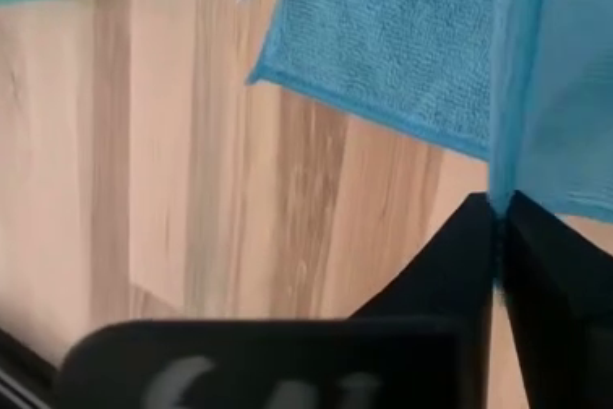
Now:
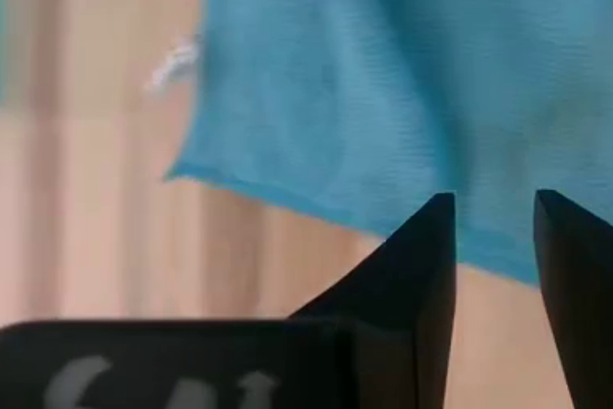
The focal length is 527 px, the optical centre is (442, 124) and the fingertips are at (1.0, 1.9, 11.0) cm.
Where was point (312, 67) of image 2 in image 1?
out of view
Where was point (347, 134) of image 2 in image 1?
[443, 52]
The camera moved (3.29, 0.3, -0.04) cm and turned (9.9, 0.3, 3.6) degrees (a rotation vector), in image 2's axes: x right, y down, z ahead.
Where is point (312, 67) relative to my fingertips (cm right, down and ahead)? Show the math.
In image 1: out of view, so can't triangulate
Depth by eye ≈ 19.3 cm
Right of the camera = (x − centre x) × depth ÷ focal length = (312 − 442) × 19.3 ÷ 527 = -4.8 cm
Down from the camera = (y − centre y) × depth ÷ focal length = (67 − 124) × 19.3 ÷ 527 = -2.1 cm
From the fingertips = (right, down, depth) − fingertips = (-4.8, -2.1, 19.3) − (1.0, 1.9, 11.0) = (-5.8, -4.0, 8.3) cm
Between the fingers? no
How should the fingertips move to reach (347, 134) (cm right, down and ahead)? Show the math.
In image 1: (443, 52)
Lens distortion: small
Corrected for the turn = (443, 52) rotated by (-9.9, -0.3, -3.6) degrees = (439, 144)
Shift in x = 439 − 347 = 92 px
Pixels from centre = 439 − 442 = -3 px
Depth = (focal length × move right − pixels from centre × move ahead) ÷ shift = (527 × 3.29 − (-3) × (-0.04)) ÷ 92 = (1733.83 − 0.12) ÷ 92 = 1733.71 ÷ 92 = 18.8 cm
Right of the camera = (x − centre x) × depth ÷ focal length = (347 − 442) × 18.8 ÷ 527 = -3.4 cm
Down from the camera = (y − centre y) × depth ÷ focal length = (134 − 124) × 18.8 ÷ 527 = 0.4 cm
From the fingertips = (right, down, depth) − fingertips = (-3.4, 0.4, 18.8) − (1.0, 1.9, 11.0) = (-4.4, -1.5, 7.8) cm
Between the fingers? no
